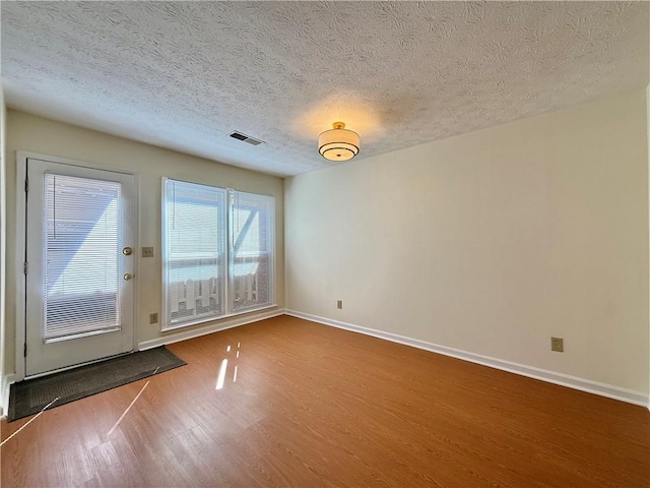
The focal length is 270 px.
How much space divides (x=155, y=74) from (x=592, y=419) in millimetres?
3864

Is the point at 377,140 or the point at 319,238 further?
the point at 319,238

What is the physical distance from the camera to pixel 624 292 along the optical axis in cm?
212

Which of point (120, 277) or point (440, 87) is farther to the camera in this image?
point (120, 277)

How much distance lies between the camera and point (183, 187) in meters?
3.51

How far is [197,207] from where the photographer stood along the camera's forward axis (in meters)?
3.65

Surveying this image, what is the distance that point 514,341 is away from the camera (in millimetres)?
2604

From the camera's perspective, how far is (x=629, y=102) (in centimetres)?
210

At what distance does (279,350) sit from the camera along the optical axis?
315cm

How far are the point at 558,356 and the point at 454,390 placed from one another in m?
1.00

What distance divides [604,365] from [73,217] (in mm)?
4934

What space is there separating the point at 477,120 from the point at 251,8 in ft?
7.26

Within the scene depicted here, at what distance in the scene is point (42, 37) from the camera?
153 centimetres

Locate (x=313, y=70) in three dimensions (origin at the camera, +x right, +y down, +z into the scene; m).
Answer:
(-0.08, -1.17, 1.82)

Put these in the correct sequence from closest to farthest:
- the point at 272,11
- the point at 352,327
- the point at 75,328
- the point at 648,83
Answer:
the point at 272,11 → the point at 648,83 → the point at 75,328 → the point at 352,327

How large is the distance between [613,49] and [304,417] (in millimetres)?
3089

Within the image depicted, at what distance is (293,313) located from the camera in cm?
467

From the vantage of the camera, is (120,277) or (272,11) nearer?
(272,11)

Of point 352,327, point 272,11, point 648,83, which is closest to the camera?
point 272,11

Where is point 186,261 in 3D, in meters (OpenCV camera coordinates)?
(-1.82, 0.23, 3.54)

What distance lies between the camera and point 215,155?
3553mm

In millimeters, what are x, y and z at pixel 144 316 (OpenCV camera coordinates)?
(-2123, 855, 3178)

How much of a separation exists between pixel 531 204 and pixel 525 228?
221 millimetres
